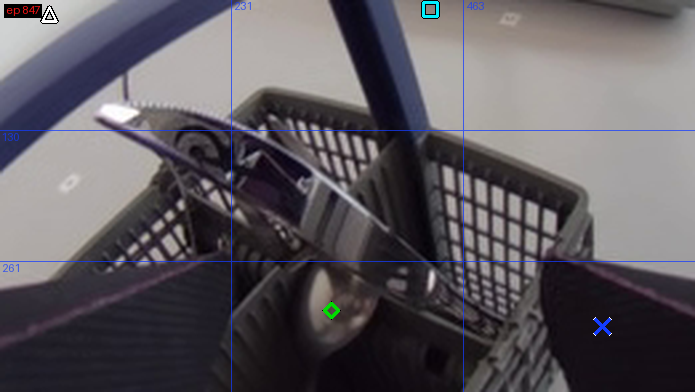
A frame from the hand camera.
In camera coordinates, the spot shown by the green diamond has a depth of 19 centimeters.
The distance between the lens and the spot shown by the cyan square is 50 centimeters.
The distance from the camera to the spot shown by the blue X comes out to 8 centimeters.
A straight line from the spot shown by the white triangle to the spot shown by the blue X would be 73 centimeters long.
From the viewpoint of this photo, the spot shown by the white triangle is 65 centimeters away.
